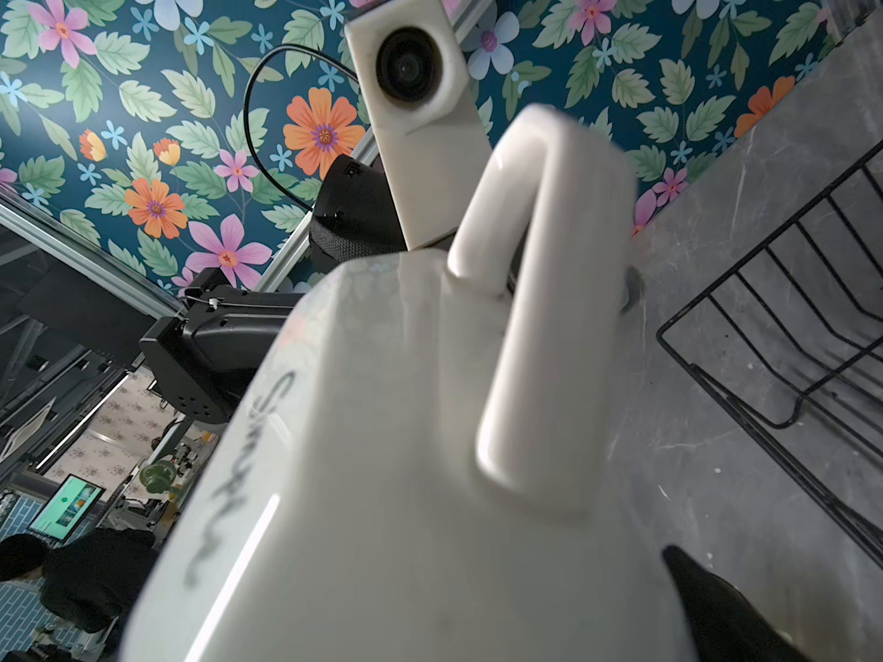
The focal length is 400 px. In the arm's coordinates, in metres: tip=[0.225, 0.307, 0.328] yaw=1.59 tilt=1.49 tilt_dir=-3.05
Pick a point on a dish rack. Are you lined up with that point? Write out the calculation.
Dish rack: at (849, 312)
Going straight down, the gripper lands: below the image
Gap right in the image ≈ 0.201 m
Gap up in the image ≈ 0.251 m
Image right, in the arm's axes = (cos(yaw), sin(yaw)) = (cos(1.59), sin(1.59)) = (-0.019, 1.000)
Image up, in the arm's axes = (-sin(yaw), cos(yaw)) = (-1.000, -0.019)
Move = gap right × image right + gap up × image up = 0.201 × (-0.019, 1.000) + 0.251 × (-1.000, -0.019) = (-0.255, 0.196) m
Goal = tip + move = (0.225, 0.307) + (-0.255, 0.196) = (-0.030, 0.503) m
Length of the move = √((-0.255)² + 0.196²) = 0.322 m
Lined up (within 0.02 m)? 0.322 ≥ 0.02, so no
